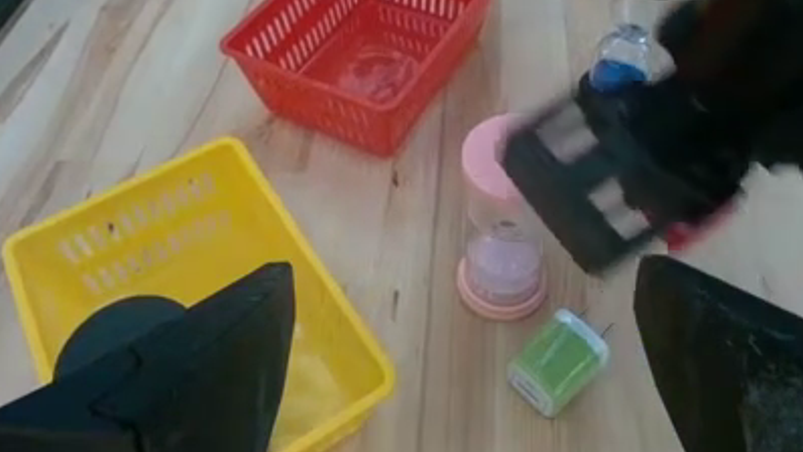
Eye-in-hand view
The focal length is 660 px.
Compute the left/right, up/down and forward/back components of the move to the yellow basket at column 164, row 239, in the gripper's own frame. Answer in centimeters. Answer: 13.5 cm left, 8.5 cm down, 19.9 cm forward
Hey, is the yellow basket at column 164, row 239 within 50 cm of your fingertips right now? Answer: yes
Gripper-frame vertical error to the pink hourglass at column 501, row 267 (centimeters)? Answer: 8.3 cm down
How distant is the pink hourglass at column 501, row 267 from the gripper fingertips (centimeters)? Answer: roughly 18.8 cm
